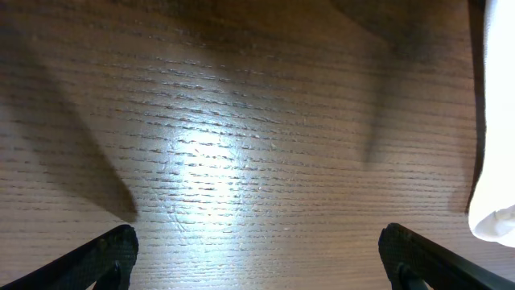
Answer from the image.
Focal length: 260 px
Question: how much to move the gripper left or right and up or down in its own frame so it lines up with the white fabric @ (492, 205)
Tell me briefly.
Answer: It's 13.6 cm to the right and 2.5 cm down.

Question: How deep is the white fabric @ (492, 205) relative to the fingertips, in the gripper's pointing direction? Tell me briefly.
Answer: Around 4.9 cm to go.

